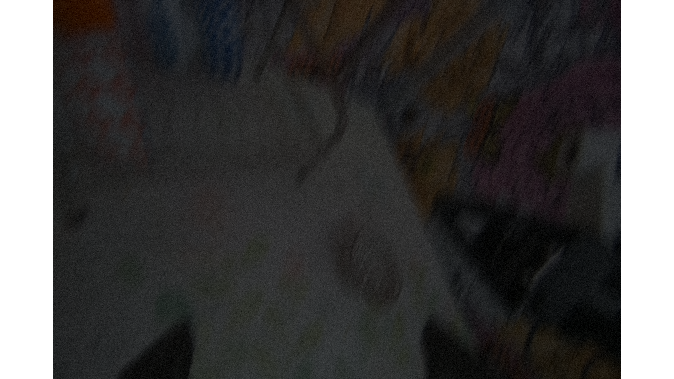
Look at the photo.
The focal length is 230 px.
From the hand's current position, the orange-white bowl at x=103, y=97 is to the left.
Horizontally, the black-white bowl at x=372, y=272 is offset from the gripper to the right.
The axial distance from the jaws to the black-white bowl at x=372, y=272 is 10 inches.
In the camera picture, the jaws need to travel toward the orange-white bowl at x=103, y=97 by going up.
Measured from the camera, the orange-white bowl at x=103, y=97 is 7 inches away.
